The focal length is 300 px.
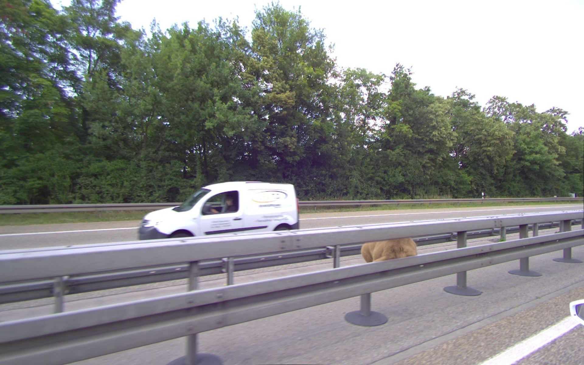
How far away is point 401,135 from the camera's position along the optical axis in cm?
3050

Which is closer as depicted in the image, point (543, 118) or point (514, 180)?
point (514, 180)

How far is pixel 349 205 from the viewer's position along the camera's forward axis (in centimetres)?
2213

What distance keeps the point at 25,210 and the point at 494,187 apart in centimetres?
4497

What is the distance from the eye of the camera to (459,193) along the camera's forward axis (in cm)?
3257

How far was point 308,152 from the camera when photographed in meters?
21.9

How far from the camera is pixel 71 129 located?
696 inches

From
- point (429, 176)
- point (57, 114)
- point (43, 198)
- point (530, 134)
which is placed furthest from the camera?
point (530, 134)

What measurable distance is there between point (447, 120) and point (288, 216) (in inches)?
1160

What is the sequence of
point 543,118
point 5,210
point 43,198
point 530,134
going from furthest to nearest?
point 543,118 → point 530,134 → point 43,198 → point 5,210

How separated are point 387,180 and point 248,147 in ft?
42.5

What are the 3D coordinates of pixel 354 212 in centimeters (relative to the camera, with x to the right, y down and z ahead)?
(377, 167, 1879)

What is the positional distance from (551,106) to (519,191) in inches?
706

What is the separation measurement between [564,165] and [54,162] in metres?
60.1

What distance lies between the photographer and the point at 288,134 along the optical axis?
19.8m

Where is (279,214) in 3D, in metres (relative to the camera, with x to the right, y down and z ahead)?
(-0.40, 0.78, 8.26)

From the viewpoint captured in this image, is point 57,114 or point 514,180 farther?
point 514,180

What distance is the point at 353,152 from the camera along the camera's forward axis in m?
26.4

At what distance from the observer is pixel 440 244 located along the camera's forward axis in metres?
9.38

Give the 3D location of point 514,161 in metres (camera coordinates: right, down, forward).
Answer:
(28.22, -2.84, 38.29)

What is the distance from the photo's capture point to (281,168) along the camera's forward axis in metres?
21.7

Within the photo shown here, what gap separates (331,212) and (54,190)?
14492mm

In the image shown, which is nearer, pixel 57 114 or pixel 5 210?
pixel 5 210
